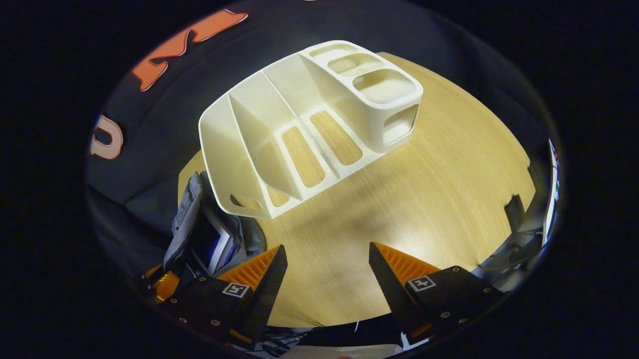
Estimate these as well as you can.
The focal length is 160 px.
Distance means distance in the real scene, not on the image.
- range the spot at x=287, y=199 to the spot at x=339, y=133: 0.200 m
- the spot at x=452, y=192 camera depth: 0.236 m
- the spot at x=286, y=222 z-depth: 0.337 m
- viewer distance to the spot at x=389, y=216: 0.271 m
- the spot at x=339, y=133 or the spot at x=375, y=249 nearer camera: the spot at x=375, y=249
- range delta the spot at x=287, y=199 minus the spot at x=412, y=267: 0.260 m
